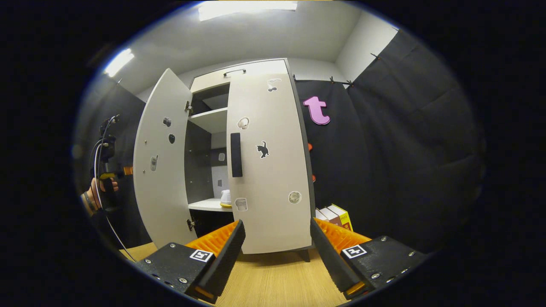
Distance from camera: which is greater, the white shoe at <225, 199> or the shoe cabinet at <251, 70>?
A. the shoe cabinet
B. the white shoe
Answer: A
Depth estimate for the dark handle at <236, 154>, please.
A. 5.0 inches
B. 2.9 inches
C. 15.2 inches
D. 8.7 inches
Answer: C
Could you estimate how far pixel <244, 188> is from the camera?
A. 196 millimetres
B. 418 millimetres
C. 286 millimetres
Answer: B
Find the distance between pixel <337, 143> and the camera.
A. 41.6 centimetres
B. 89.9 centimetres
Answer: B
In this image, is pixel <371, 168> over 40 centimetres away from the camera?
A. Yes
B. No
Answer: A
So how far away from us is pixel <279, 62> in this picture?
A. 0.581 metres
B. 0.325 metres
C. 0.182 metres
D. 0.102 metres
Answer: A
